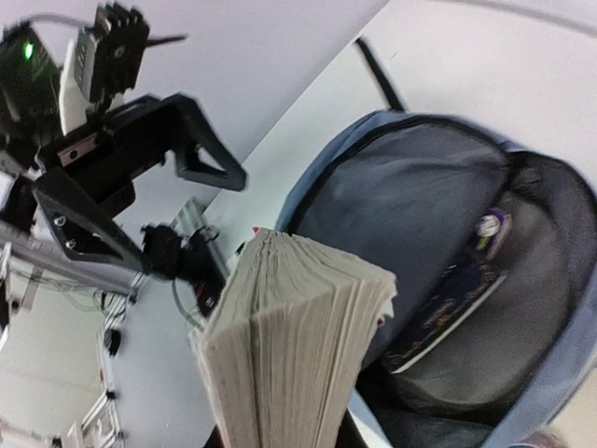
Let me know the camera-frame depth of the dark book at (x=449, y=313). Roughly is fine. 28 centimeters
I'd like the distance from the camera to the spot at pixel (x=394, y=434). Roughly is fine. 25 centimeters
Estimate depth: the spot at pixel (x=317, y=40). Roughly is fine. 63 centimeters
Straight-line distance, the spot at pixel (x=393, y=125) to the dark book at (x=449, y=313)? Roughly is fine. 20 centimeters
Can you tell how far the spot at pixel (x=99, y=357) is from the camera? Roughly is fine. 79 centimeters
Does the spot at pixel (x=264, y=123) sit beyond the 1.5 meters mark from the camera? nope
